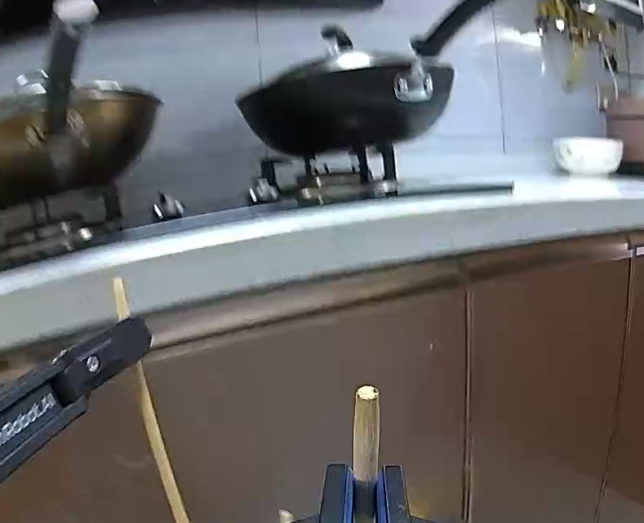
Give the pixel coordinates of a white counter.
(270, 237)
